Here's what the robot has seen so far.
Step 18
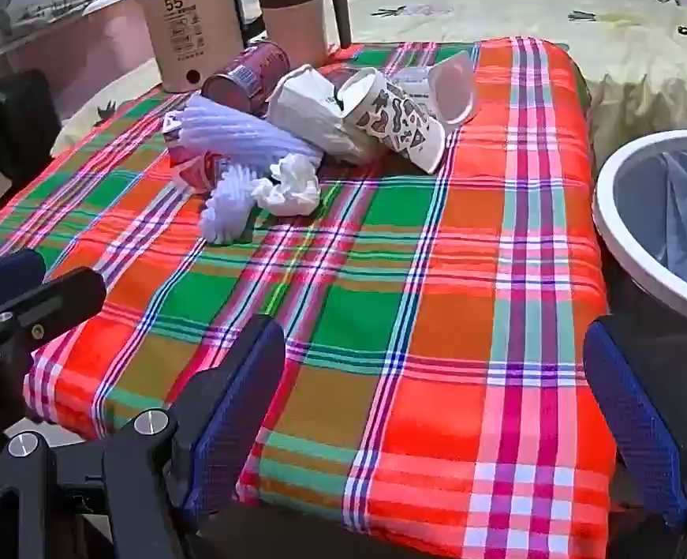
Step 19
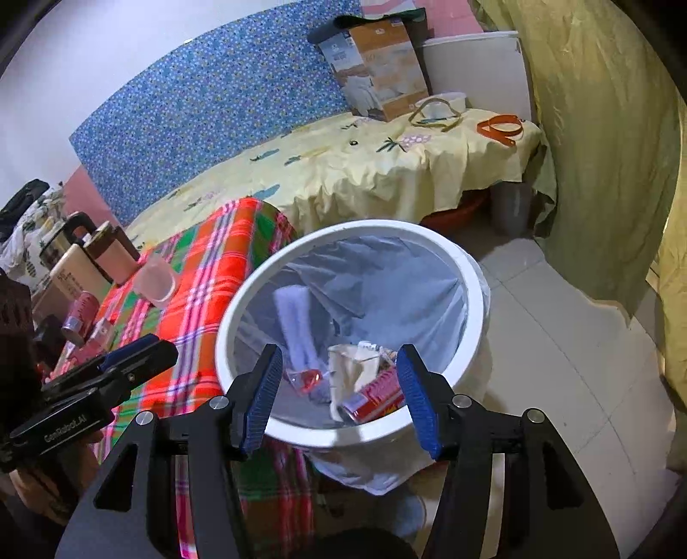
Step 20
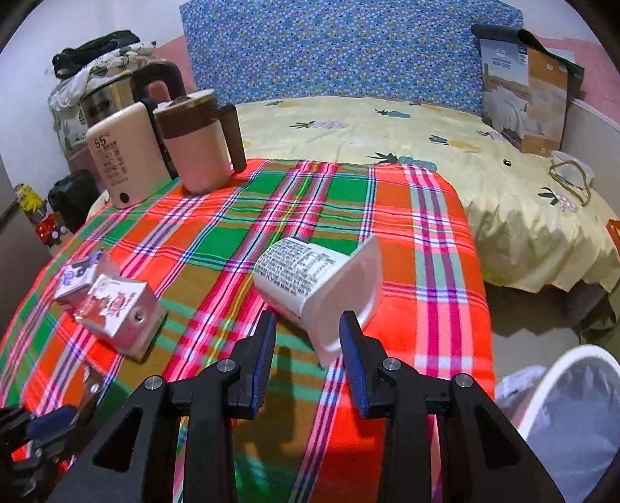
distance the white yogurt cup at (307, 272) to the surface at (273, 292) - 0.025 metres
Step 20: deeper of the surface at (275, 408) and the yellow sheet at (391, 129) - The yellow sheet at (391, 129)
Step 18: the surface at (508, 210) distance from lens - 0.314 metres
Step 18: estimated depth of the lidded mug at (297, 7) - 0.531 metres
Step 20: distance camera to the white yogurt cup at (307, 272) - 0.125 metres
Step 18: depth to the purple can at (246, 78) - 0.386 metres
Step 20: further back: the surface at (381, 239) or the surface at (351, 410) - The surface at (381, 239)
